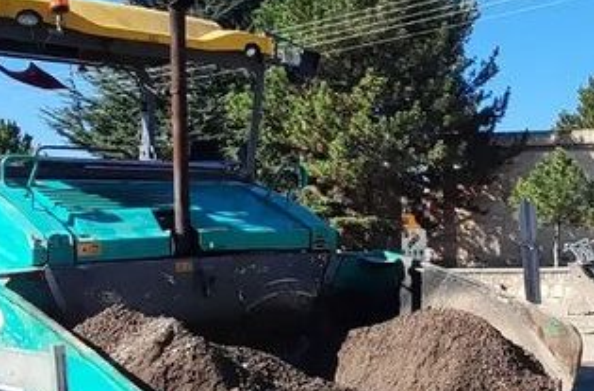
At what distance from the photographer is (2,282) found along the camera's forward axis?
4927mm

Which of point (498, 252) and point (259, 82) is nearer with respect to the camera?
point (259, 82)

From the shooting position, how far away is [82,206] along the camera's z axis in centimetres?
539

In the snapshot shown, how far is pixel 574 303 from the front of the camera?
1642 cm

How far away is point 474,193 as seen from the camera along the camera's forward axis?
33.9m

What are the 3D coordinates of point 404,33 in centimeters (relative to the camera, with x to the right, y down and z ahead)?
(317, -480, 3052)

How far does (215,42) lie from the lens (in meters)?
6.40

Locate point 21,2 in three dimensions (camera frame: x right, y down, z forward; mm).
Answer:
(-1399, -983, 5431)

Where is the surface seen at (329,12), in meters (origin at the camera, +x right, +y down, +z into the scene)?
(0.95, -5.41, 30.67)

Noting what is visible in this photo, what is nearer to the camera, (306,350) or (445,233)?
(306,350)

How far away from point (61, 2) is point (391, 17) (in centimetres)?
2560

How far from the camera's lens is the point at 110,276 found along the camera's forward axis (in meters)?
5.18

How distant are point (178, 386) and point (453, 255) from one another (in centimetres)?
3140

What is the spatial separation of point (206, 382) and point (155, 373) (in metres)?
0.22

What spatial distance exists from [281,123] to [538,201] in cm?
760

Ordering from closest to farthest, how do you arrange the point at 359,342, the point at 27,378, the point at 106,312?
the point at 27,378, the point at 106,312, the point at 359,342

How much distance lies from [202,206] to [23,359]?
81.7 inches

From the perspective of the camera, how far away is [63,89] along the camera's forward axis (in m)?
6.45

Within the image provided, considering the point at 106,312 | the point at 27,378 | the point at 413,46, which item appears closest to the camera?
the point at 27,378

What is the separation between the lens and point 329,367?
5.97 m

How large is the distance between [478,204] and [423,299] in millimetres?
28764

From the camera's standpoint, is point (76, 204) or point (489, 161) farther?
point (489, 161)

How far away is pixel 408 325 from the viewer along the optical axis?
5.83 m
